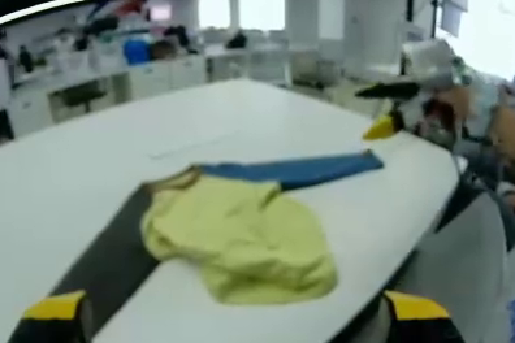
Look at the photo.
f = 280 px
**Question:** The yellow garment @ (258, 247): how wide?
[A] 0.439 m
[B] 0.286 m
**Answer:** [B] 0.286 m

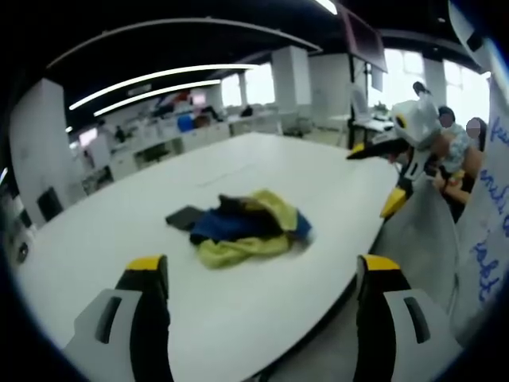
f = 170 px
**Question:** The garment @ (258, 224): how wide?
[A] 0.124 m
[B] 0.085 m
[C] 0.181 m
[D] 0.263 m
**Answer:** [A] 0.124 m

